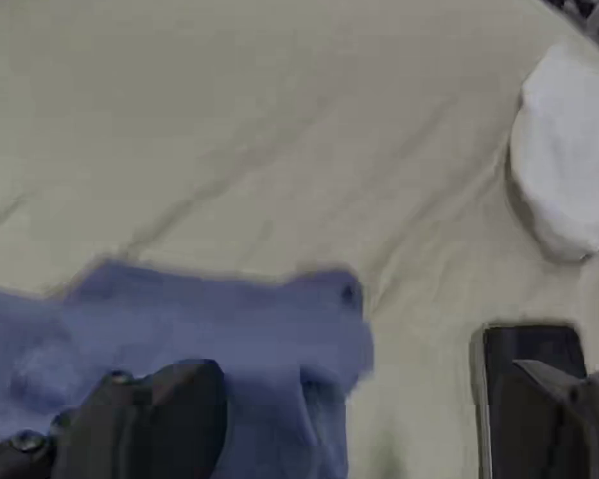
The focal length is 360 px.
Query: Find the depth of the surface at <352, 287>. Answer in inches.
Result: Approximately 8.7 inches.
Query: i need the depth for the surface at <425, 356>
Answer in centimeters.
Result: Approximately 20.9 centimeters.
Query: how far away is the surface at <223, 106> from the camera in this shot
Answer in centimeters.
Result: Approximately 33.1 centimeters.
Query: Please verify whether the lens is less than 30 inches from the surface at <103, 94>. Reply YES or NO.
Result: YES.
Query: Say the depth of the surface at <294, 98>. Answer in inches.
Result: Approximately 13.2 inches.
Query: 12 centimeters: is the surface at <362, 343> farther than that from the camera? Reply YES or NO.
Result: YES.
